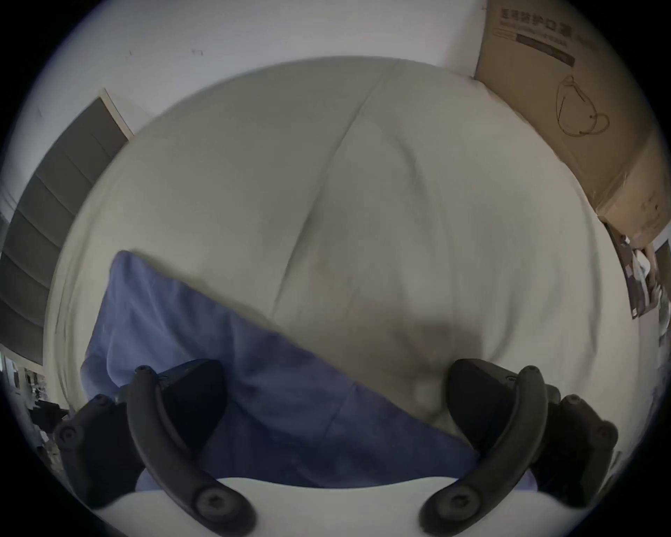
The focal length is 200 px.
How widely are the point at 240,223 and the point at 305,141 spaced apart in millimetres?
73

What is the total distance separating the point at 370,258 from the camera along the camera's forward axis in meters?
0.078

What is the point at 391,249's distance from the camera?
7.9cm

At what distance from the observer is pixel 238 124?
139 mm

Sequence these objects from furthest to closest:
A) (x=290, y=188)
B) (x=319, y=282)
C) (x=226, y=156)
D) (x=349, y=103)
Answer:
(x=349, y=103) > (x=226, y=156) > (x=290, y=188) > (x=319, y=282)

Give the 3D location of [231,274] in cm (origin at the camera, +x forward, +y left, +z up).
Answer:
(7.8, 4.4, -0.2)

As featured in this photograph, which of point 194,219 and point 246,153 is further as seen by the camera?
point 246,153

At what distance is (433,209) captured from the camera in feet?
0.282

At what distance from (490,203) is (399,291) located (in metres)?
0.079

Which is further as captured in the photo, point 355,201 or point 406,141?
point 406,141

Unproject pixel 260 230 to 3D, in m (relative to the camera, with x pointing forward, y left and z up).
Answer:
(0.086, 0.034, 0.018)

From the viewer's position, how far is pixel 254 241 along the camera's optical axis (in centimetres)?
8.3

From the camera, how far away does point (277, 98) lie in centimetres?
16.1

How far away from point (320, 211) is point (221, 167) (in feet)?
0.287

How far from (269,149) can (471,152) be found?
146 mm

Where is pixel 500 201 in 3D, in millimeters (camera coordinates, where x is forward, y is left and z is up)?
(88, -100, 40)

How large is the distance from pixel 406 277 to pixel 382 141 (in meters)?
0.094

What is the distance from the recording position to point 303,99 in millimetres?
153

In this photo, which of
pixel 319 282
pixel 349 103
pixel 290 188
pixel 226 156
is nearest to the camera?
pixel 319 282

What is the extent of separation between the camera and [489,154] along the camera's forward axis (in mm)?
109

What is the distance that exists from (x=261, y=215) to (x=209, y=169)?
2.94 inches

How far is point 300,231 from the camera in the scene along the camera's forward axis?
84 mm

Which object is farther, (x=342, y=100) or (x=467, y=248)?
(x=342, y=100)
